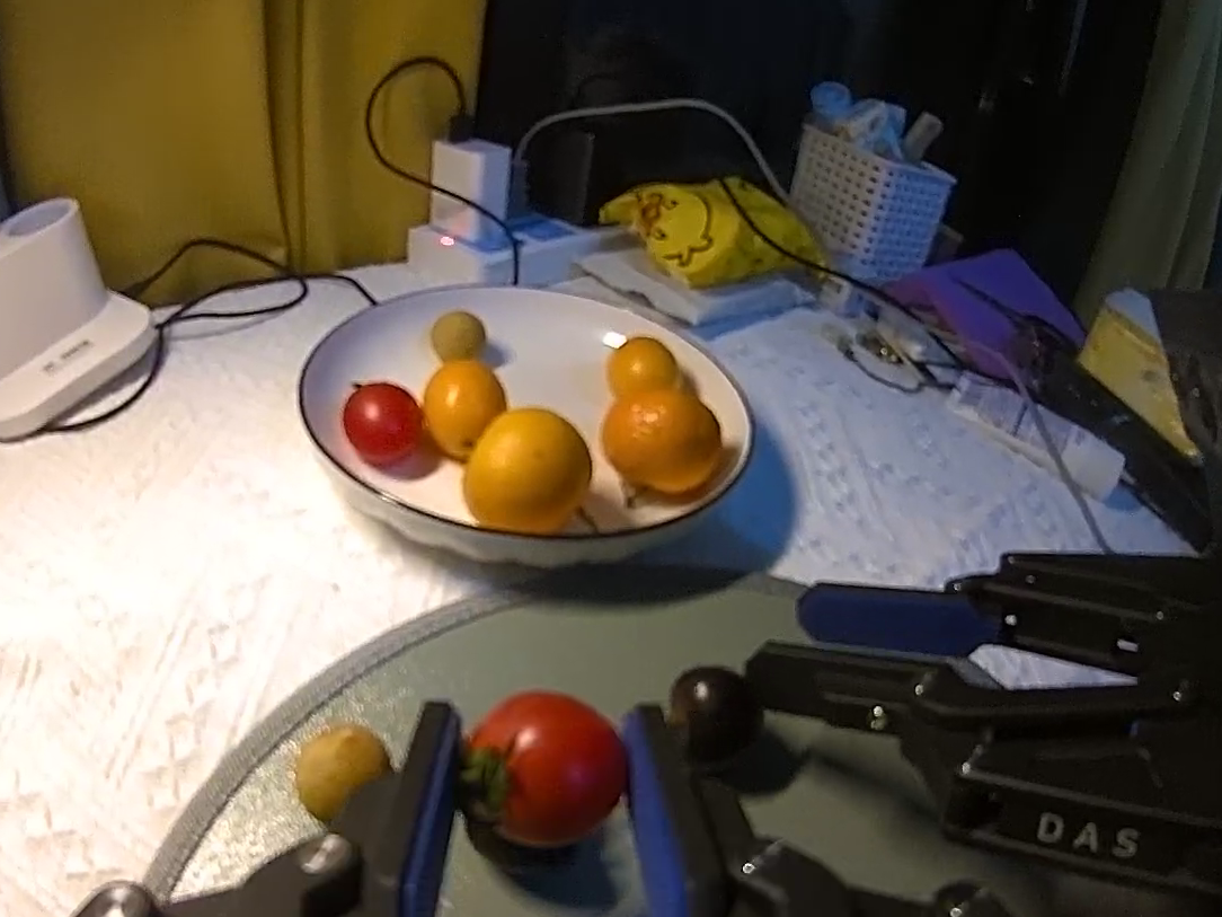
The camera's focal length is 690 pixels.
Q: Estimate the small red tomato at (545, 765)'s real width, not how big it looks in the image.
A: 25 millimetres
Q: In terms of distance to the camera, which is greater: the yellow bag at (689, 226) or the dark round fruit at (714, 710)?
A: The yellow bag
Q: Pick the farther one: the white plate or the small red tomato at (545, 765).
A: The white plate
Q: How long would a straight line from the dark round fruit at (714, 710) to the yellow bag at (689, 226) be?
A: 312 millimetres
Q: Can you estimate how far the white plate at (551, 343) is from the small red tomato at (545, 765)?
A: 257 millimetres
